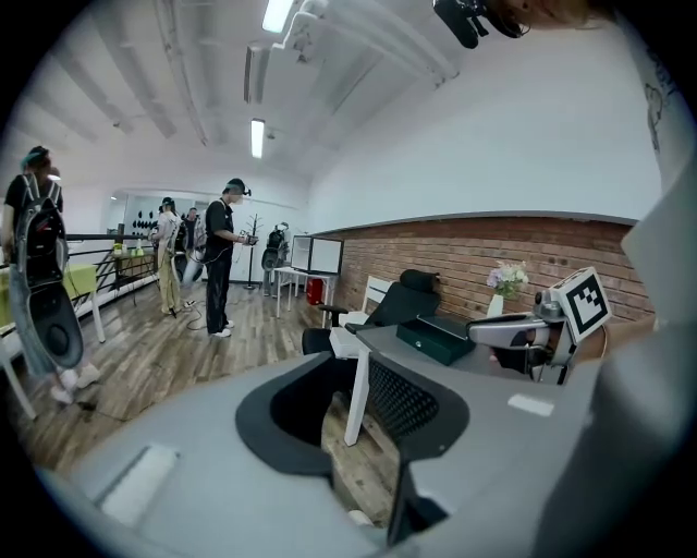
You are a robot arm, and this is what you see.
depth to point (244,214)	295 centimeters
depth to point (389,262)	157 centimeters
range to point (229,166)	258 centimeters
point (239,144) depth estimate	240 centimeters
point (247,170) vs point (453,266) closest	point (453,266)
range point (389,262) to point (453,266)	64 centimeters
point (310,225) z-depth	331 centimeters
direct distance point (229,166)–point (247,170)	41 centimeters
